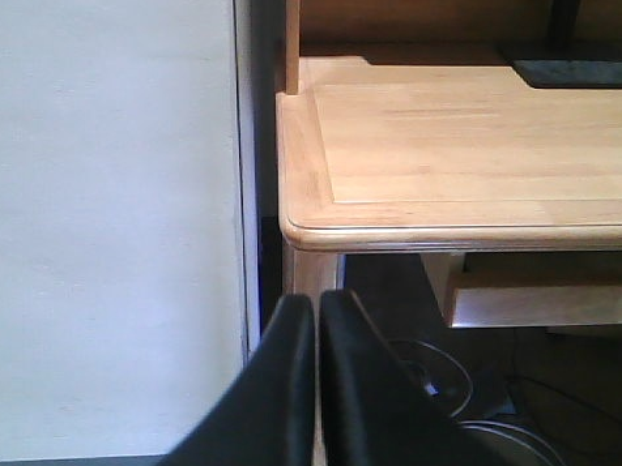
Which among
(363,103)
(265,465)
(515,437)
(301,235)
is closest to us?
(265,465)

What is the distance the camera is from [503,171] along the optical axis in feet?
1.998

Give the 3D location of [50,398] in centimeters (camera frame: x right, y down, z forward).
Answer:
(-38.1, 24.1, 98.4)

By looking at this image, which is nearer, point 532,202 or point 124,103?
point 532,202

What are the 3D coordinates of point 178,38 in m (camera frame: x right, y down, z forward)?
(-0.148, -0.217, 0.709)

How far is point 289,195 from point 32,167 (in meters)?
0.390

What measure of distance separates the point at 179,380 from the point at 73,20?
53.9cm

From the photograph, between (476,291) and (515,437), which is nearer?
(476,291)

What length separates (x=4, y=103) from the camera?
73.7cm

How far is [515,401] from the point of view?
1.342 meters

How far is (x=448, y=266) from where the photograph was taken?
57.8 cm

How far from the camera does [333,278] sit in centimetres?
56.6

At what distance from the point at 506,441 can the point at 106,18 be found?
103.1 cm

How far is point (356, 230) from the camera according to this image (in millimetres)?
525

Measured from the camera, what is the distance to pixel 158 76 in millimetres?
731

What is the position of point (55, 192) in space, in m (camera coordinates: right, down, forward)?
(-0.316, -0.050, 0.805)

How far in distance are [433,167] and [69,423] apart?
0.714 m

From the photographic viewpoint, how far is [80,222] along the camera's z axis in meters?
0.830

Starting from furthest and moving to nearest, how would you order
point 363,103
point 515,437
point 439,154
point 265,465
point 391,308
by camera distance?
point 391,308
point 515,437
point 363,103
point 439,154
point 265,465

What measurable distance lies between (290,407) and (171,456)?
16 millimetres

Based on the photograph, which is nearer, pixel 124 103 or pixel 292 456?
pixel 292 456

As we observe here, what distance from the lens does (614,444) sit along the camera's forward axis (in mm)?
1266
